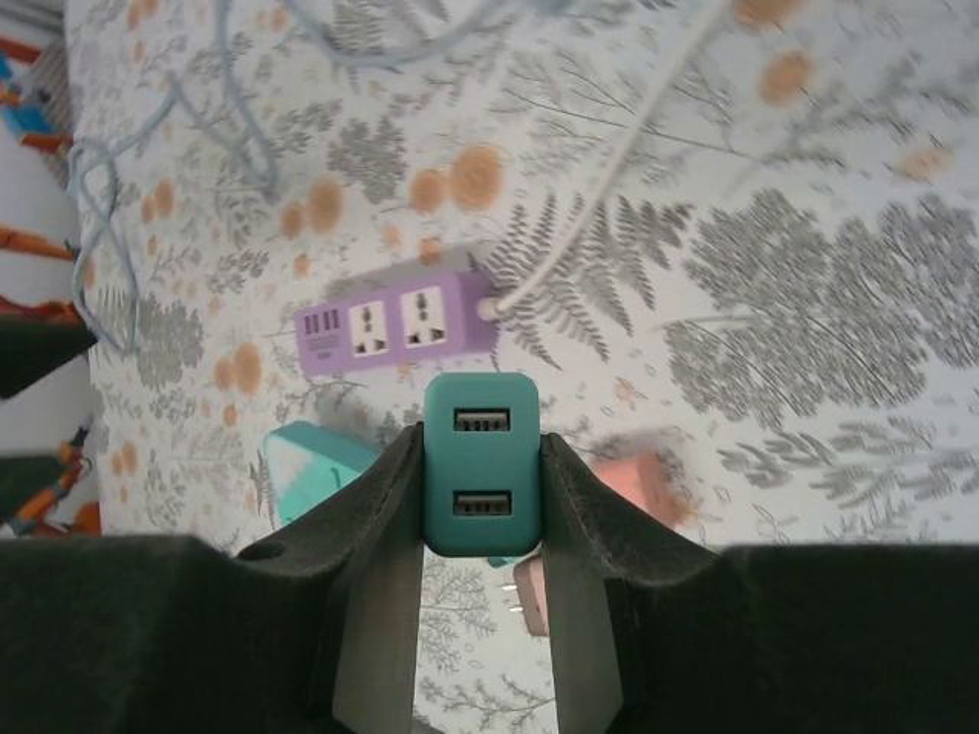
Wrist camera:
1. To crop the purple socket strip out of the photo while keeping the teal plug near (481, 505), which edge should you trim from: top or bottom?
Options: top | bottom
top
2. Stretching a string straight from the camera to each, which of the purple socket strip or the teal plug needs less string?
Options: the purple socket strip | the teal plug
the teal plug
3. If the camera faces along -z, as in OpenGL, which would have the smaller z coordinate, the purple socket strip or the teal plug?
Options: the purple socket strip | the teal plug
the purple socket strip
